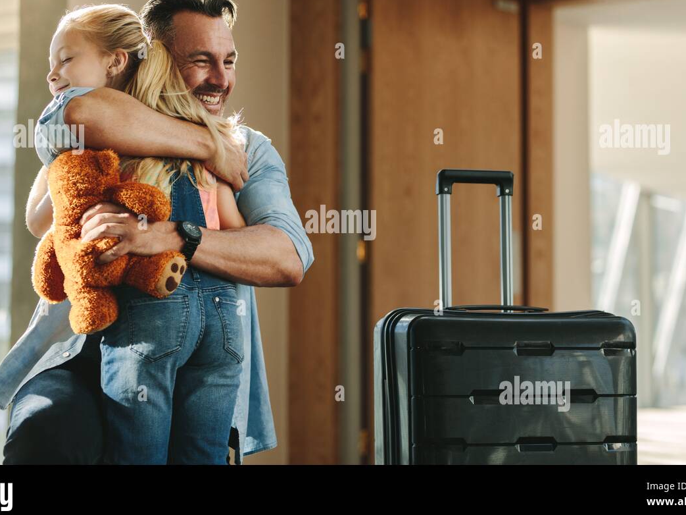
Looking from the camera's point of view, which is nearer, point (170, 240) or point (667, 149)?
point (170, 240)

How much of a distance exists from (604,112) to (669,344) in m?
2.38

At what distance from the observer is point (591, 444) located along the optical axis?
1.65m

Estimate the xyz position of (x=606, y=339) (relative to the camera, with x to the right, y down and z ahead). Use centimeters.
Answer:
(47, 15, 165)

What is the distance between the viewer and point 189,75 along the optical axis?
206 centimetres

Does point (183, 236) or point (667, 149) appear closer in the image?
point (183, 236)

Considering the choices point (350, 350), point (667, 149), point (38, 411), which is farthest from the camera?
point (667, 149)

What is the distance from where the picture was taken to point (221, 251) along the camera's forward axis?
191 cm

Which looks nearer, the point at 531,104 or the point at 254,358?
the point at 254,358

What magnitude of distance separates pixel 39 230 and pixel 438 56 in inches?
77.8

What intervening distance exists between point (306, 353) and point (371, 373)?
254mm

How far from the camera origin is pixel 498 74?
375 centimetres

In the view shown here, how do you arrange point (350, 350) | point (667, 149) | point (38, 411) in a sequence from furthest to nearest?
point (667, 149) → point (350, 350) → point (38, 411)

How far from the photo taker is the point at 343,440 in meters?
3.35

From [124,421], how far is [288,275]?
0.49 metres

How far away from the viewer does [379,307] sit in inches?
133

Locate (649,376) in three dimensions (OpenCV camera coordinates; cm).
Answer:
(245, 95, 733)

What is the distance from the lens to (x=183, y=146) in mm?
1909

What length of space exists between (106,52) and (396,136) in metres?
1.66

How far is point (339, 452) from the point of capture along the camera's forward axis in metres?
3.35

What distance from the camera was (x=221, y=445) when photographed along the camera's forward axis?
75.4 inches

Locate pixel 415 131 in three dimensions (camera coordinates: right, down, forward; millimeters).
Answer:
(276, -481, 3489)

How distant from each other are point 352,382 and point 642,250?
4800mm
